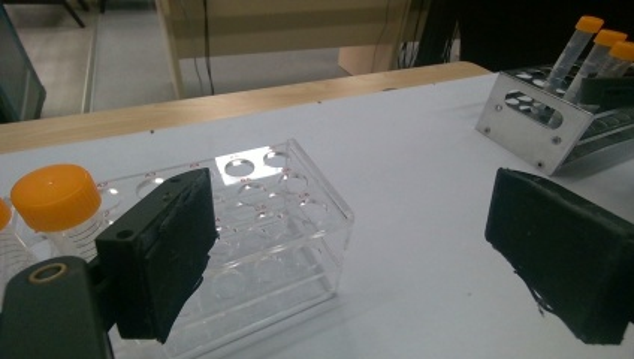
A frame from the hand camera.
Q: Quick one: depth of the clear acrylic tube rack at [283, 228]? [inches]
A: ~6.4 in
